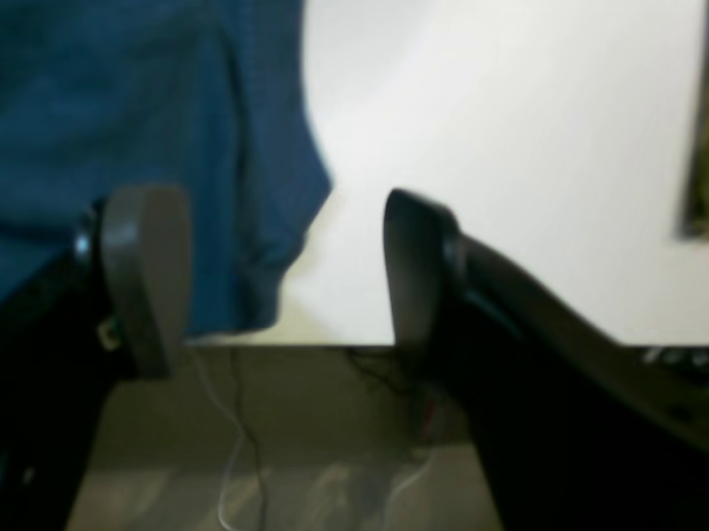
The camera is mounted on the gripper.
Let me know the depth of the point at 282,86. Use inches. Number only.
6.8
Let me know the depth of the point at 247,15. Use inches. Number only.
6.3
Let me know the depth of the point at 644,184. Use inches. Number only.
10.7
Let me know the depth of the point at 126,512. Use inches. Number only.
31.5
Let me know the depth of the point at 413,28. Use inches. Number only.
7.7
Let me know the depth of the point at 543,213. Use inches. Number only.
9.6
